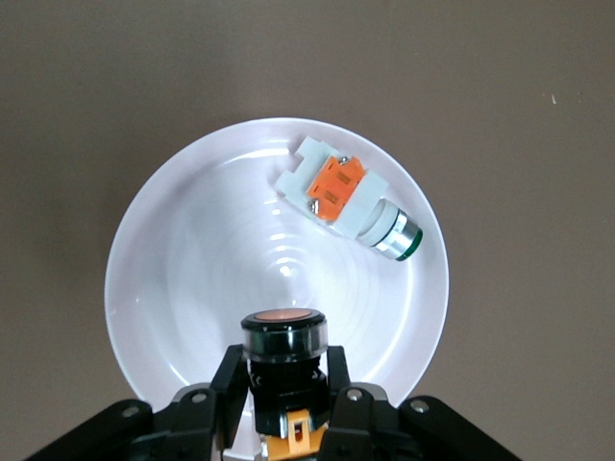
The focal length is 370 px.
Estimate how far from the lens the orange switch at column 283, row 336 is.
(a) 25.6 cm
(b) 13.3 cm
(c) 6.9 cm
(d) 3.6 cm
b
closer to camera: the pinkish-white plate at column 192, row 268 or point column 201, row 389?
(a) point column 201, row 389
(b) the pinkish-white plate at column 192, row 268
a
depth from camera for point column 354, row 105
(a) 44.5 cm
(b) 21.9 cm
b
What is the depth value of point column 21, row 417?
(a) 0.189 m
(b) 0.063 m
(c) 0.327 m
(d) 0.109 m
a
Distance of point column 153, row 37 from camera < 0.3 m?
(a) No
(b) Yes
b
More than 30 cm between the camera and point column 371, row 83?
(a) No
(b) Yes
a
